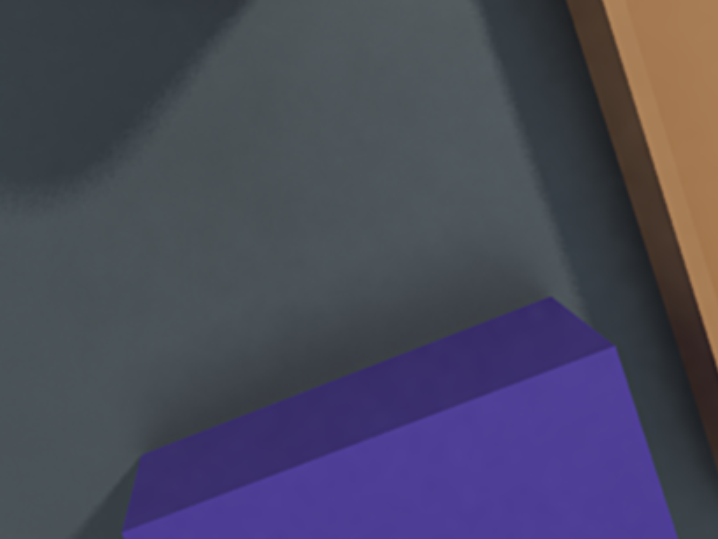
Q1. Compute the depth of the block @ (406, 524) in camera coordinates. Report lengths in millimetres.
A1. 180 millimetres

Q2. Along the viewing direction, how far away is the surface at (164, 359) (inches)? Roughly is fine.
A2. 8 inches

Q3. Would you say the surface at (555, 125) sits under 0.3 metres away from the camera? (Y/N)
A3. Y

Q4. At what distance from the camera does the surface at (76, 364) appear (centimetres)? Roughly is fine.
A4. 20 centimetres

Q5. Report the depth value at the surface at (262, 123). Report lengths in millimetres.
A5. 197 millimetres

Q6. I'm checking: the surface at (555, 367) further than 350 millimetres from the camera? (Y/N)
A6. N

